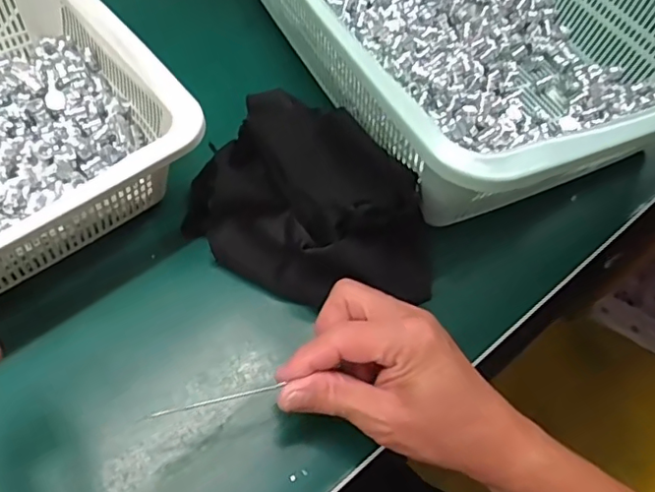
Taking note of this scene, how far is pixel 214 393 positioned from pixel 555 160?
0.847 ft

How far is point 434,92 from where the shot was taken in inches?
20.01

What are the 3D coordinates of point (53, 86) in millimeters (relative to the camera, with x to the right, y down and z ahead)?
(-219, -128, 440)

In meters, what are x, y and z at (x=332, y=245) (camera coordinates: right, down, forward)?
(0.003, -0.001, 0.379)

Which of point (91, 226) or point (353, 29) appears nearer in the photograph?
point (91, 226)

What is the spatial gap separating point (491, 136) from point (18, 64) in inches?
15.54

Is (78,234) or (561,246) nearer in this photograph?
(78,234)

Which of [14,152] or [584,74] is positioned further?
[584,74]

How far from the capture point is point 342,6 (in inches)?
21.40

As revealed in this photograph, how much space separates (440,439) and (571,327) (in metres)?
1.144

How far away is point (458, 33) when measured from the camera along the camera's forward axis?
579 millimetres

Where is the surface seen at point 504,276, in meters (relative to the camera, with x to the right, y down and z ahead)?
(0.161, 0.026, 0.550)

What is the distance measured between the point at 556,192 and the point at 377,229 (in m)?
0.215

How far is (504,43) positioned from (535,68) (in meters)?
0.039

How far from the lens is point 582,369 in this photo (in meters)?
1.392

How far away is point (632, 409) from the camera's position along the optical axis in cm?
139.2

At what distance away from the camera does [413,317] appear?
33.4 cm

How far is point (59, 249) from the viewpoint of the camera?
387mm

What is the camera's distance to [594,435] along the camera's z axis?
1449 millimetres

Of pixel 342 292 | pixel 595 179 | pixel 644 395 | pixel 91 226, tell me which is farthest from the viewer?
pixel 644 395

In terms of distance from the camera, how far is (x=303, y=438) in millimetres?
397

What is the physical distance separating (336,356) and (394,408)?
0.041m

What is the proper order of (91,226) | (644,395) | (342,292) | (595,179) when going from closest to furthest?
1. (342,292)
2. (91,226)
3. (595,179)
4. (644,395)
